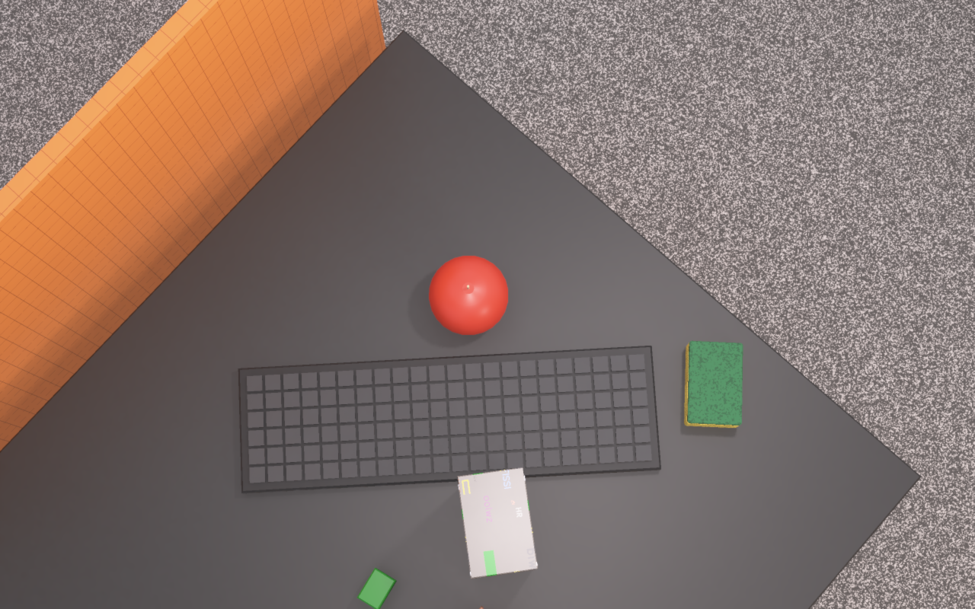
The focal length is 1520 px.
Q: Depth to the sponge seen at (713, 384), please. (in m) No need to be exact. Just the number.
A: 1.6
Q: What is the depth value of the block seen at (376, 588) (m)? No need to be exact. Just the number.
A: 1.5
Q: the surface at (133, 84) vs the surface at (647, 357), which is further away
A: surface at (647, 357)
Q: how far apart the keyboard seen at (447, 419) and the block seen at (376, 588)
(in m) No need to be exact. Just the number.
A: 0.2
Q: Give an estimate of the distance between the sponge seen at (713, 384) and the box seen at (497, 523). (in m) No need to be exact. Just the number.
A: 0.3
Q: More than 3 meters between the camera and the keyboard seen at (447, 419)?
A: no
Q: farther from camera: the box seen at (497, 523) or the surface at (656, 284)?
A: surface at (656, 284)
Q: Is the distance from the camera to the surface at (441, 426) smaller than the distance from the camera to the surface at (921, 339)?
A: yes
